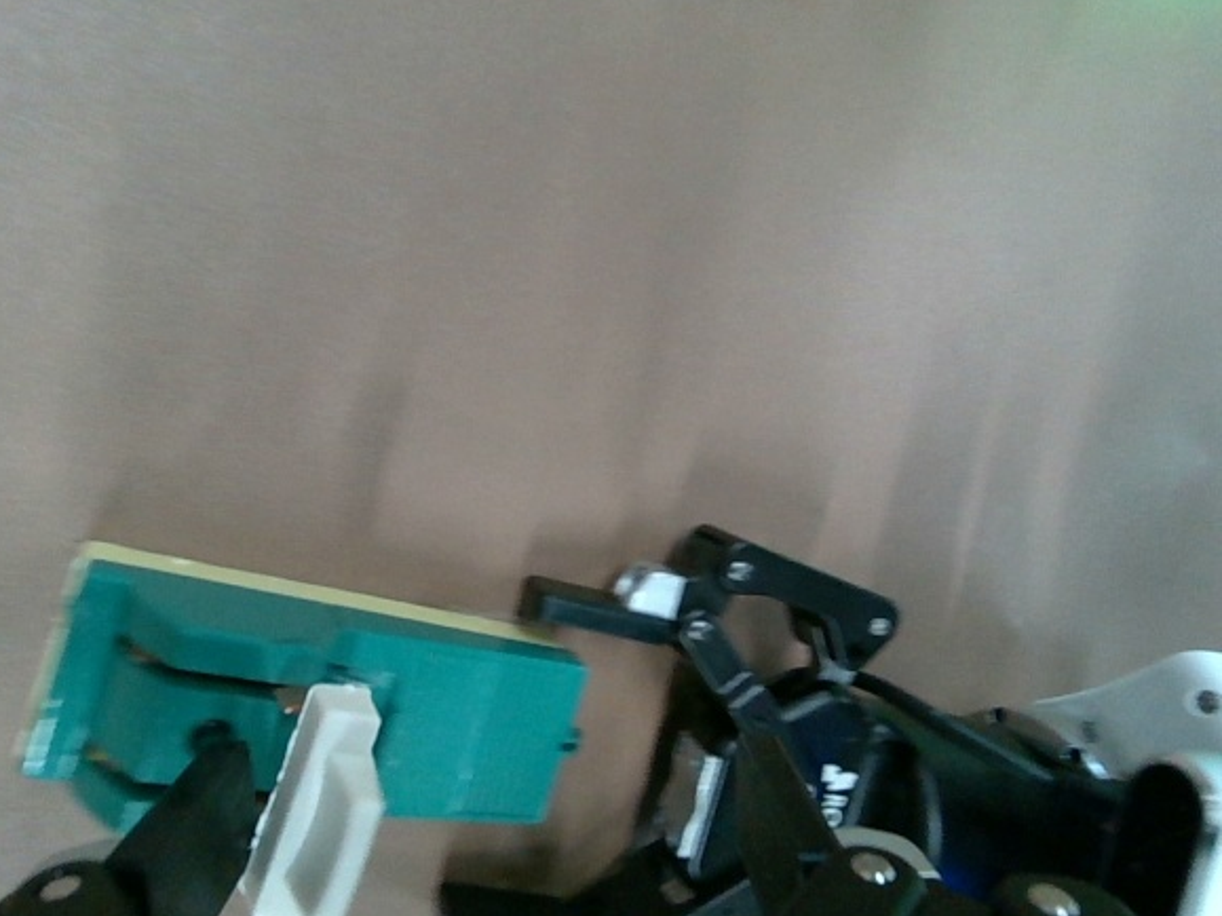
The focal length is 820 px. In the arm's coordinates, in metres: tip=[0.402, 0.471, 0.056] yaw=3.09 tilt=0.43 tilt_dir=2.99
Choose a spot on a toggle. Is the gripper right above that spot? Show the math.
Toggle: pixel (313, 809)
Spot straight below the gripper: (451, 692)
Offset right in the picture ~ -0.038 m
Offset up in the picture ~ 0.005 m (measured in the arm's xy plane; from this camera angle, the point appears below the landing spot)
Picture right, in the arm's axes = (cos(yaw), sin(yaw)) = (cos(3.09), sin(3.09)) = (-0.999, 0.052)
Picture up, in the arm's axes = (-sin(yaw), cos(yaw)) = (-0.052, -0.999)
Move = offset right * picture right + offset up * picture up = -0.038 * (-0.999, 0.052) + 0.005 * (-0.052, -0.999) = (0.038, -0.007) m
New position = tip + move = (0.402, 0.471) + (0.038, -0.007) = (0.440, 0.464) m
Length of the move = sqrt(0.038**2 + (-0.007)**2) = 0.039 m
Lined up (within 0.02 m)? 0.039 >= 0.02, so no
